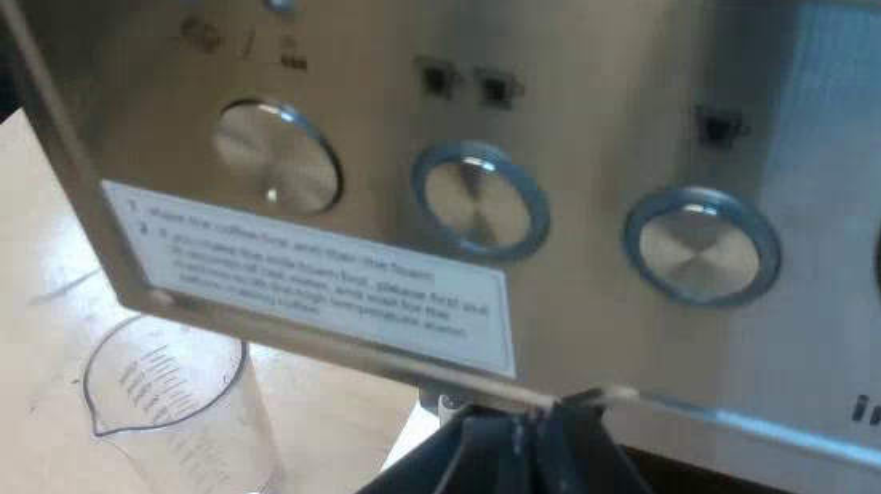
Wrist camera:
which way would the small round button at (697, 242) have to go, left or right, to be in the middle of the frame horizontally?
left
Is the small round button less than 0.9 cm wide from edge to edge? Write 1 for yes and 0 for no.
0
